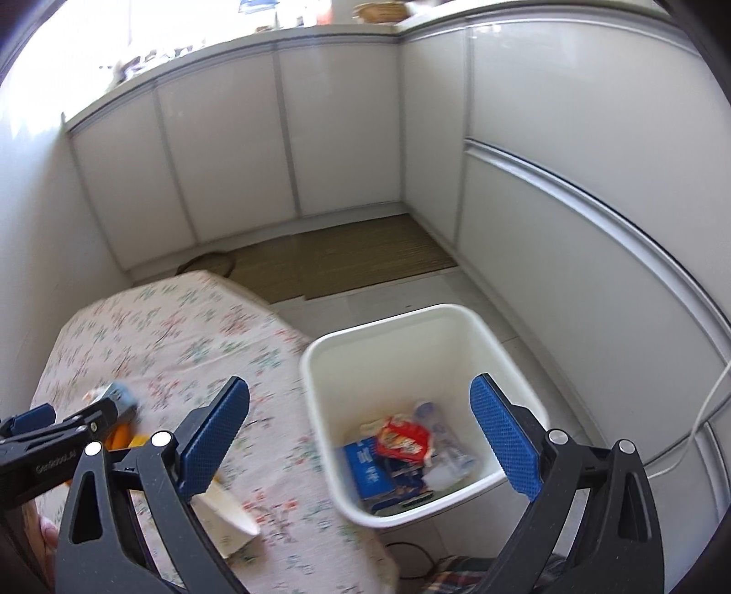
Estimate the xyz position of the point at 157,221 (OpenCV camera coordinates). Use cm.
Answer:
(-73.6, -29.3, 80.2)

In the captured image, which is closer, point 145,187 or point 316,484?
point 316,484

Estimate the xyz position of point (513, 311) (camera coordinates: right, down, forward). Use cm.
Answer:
(35.7, 2.1, 58.8)

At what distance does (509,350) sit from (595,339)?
0.26 meters

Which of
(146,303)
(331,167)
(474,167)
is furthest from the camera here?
(331,167)

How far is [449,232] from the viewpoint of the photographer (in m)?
0.78

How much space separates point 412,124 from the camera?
77.9cm

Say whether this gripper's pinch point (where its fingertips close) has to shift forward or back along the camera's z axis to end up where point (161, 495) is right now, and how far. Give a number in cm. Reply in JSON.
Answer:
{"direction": "back", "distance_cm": 8.8}

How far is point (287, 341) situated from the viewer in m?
0.34

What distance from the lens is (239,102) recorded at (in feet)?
2.12

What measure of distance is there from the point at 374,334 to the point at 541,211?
1.239 ft

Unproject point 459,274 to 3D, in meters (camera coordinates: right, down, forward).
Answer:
(0.303, -0.084, 0.823)

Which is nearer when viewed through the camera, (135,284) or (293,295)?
(293,295)

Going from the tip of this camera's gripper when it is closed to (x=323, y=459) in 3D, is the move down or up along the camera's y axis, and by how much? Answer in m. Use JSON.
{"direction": "down", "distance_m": 0.104}

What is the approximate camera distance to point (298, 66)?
62.4 cm

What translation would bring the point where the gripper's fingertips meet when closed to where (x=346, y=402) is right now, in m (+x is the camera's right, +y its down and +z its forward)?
(-0.021, 0.114, 0.278)

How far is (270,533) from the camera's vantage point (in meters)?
0.17

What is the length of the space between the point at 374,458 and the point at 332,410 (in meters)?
0.12

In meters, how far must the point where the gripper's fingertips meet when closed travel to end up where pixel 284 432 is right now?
0.16

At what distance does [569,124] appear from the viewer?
0.28m

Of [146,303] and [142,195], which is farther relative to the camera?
[142,195]

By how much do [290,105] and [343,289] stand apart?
61.0 cm

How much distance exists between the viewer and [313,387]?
28.3 cm

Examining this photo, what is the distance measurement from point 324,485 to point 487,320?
607 mm

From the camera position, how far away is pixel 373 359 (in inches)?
14.40

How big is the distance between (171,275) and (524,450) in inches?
46.64

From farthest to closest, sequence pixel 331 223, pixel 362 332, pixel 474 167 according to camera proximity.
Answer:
pixel 331 223, pixel 474 167, pixel 362 332
